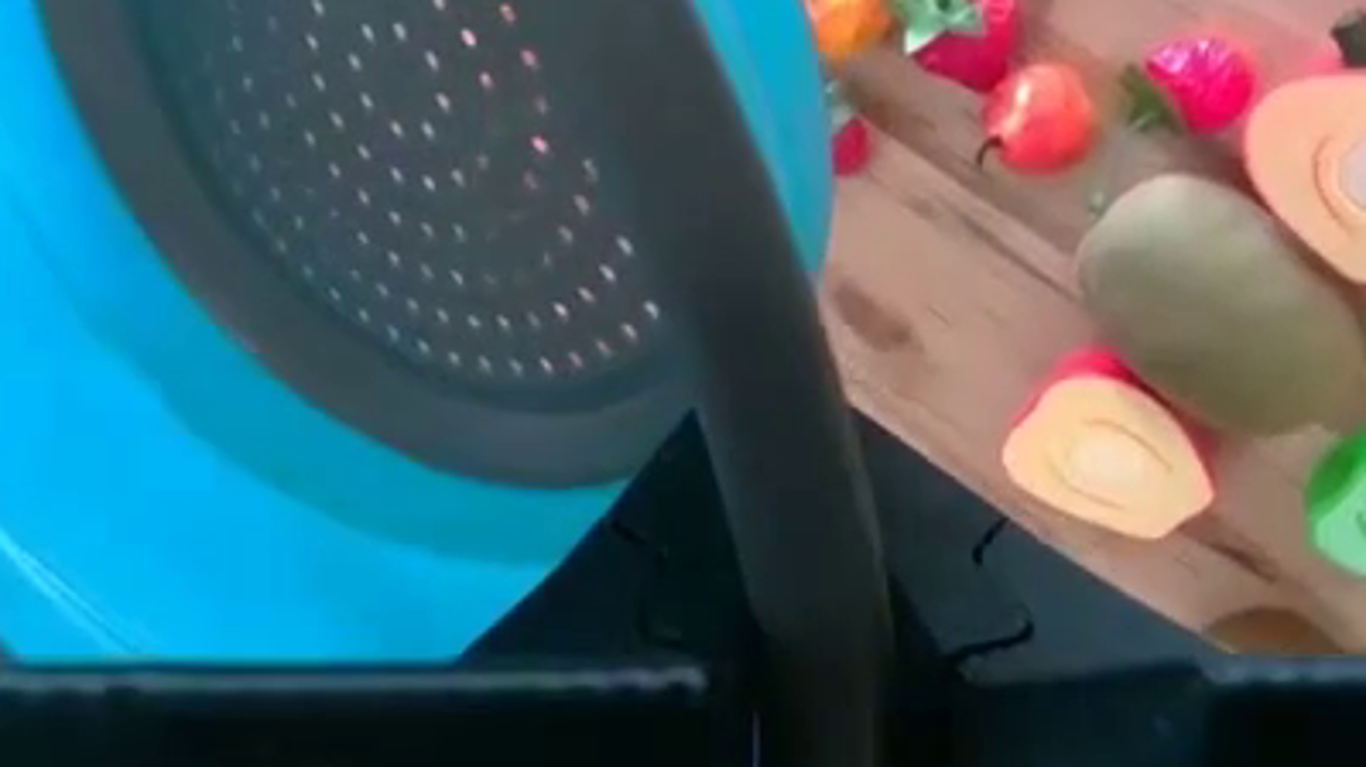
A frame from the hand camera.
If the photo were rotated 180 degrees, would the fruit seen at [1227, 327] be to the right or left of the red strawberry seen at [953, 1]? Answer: Left
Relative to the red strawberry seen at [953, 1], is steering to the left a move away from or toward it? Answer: Away from
